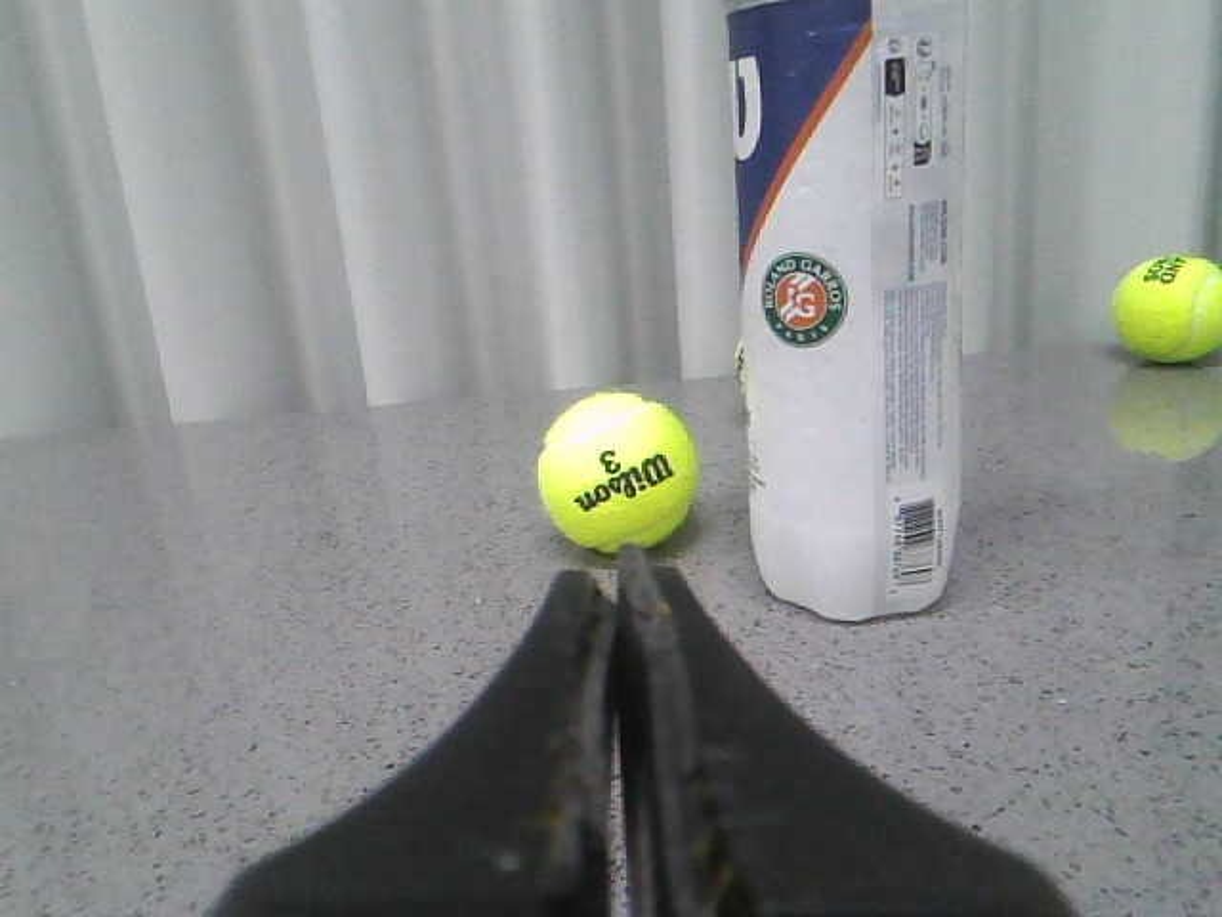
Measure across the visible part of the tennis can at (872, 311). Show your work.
True size ≈ 6.8 cm
Edges: (741, 311), (959, 311)
Size in the image = 959 - 741 = 218 px
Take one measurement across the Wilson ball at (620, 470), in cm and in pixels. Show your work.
True size ≈ 6.7 cm
Edges: (536, 481), (697, 461)
Size in the image = sqrt((697 - 536)^2 + (481 - 461)^2) = 162 px
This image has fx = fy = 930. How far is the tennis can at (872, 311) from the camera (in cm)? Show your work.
Distance = focal length * true size / size in the image = 930 * 6.8 / 218 = 29.0 cm
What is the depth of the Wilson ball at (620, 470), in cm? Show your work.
Distance = focal length * true size / size in the image = 930 * 6.7 / 162 = 38.5 cm
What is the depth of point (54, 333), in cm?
67.1
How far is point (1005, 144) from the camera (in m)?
0.636
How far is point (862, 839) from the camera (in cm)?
6.3
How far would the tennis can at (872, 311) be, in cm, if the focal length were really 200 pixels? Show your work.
Distance = focal length * true size / size in the image = 200 * 6.8 / 218 = 6.2 cm
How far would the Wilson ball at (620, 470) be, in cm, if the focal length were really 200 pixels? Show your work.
Distance = focal length * true size / size in the image = 200 * 6.7 / 162 = 8.3 cm
